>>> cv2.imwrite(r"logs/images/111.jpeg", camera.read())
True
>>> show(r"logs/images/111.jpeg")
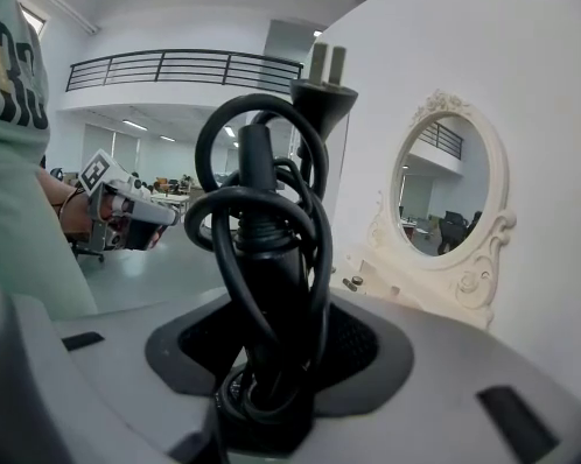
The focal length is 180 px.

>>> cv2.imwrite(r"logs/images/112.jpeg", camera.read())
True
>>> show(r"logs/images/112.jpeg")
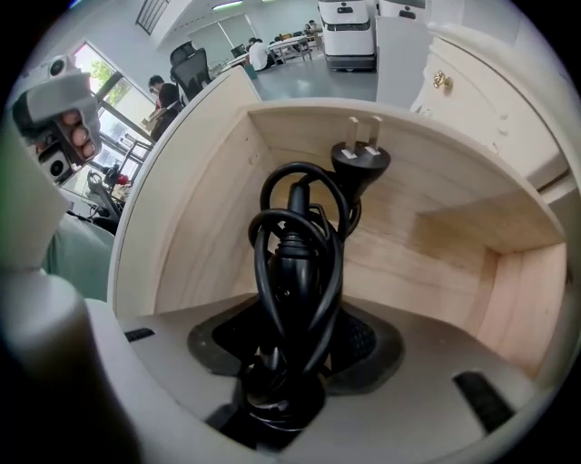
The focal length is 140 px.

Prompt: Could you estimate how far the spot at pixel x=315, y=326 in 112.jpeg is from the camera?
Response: It's 3 in away.

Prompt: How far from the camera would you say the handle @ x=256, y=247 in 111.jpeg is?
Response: Roughly 3 in.

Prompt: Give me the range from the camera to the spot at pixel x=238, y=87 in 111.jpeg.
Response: It's about 104 in away.

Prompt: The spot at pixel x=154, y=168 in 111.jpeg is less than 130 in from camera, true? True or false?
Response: False.

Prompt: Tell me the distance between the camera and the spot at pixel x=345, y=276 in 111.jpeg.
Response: It's roughly 32 in from the lens.

